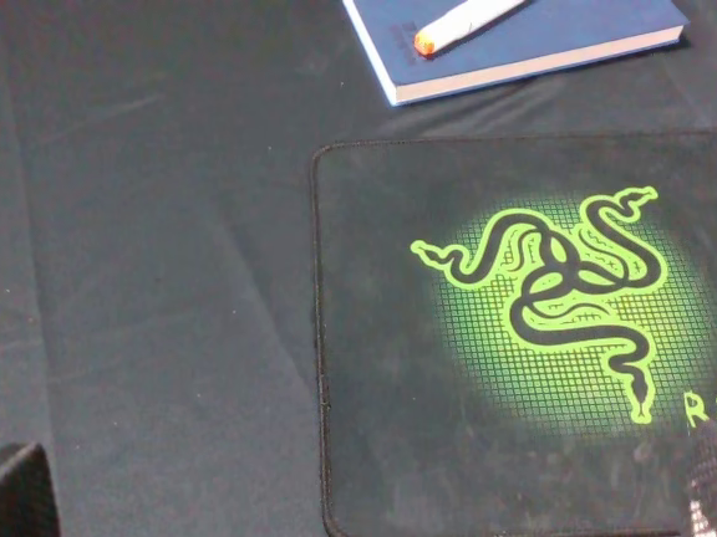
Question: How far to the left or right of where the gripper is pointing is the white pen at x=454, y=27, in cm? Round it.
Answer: Maybe 7 centimetres right.

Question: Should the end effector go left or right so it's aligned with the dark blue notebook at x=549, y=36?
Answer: My answer: right.

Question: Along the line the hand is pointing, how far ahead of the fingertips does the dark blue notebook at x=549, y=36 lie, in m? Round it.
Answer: I'd say 0.42 metres.

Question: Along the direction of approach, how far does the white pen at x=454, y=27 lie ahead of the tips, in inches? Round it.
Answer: Something like 16 inches.

